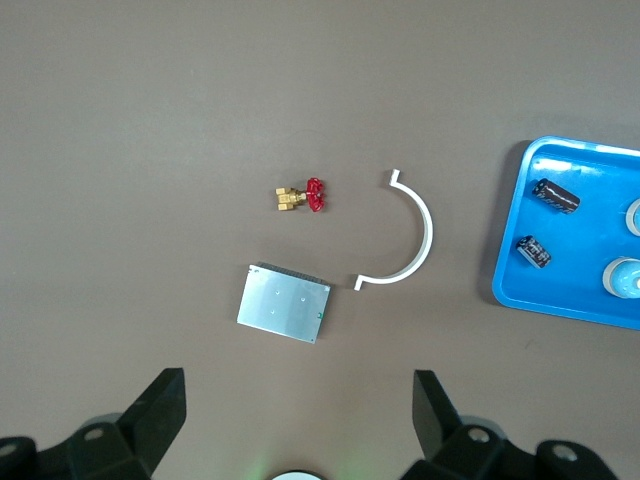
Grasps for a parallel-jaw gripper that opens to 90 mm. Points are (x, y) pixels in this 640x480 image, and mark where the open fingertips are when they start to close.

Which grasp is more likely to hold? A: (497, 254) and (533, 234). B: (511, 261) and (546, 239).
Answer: B

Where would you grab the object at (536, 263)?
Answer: [[517, 261], [541, 240]]

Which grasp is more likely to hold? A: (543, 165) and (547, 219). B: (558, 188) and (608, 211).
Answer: A

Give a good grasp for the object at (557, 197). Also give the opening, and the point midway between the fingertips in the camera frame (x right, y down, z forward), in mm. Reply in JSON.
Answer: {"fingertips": [[543, 209], [560, 182]], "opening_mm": 47, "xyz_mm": [354, -75, 596]}

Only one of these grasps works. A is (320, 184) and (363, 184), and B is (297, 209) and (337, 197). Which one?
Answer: B

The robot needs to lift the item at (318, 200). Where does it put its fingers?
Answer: [[302, 195], [328, 193]]

